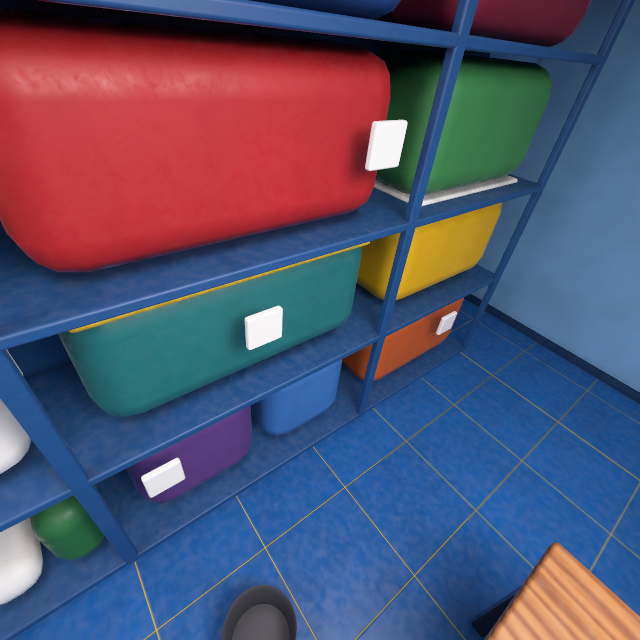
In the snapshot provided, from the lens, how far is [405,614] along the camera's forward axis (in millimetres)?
1674

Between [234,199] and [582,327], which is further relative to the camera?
[582,327]

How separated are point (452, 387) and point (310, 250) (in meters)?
2.056

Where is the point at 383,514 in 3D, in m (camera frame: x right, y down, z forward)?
(0.364, 1.115, 2.019)

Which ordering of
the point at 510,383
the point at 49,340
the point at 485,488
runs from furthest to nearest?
the point at 510,383, the point at 485,488, the point at 49,340

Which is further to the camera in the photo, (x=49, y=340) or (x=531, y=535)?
(x=531, y=535)

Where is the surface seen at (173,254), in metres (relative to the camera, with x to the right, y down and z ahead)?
(-0.485, -0.217, 1.166)

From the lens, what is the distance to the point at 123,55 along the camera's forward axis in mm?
774

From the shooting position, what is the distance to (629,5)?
1.670 metres

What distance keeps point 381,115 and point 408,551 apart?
6.835 ft

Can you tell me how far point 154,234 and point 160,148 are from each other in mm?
231

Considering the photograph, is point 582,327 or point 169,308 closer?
point 169,308

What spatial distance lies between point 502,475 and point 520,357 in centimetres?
129.0

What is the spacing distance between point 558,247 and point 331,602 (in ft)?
10.046

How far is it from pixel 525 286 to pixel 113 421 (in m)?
3.419

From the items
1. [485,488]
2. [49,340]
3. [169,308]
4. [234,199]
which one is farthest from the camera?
[485,488]

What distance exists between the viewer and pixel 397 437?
2421 millimetres

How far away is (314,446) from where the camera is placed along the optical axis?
231.2 cm

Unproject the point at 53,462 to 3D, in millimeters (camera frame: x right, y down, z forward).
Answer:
(-827, 442, 1093)

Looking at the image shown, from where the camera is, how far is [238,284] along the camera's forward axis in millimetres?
1304

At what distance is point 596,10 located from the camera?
2.337 meters

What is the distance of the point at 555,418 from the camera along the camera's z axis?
2.672 meters

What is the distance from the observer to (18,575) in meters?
1.462
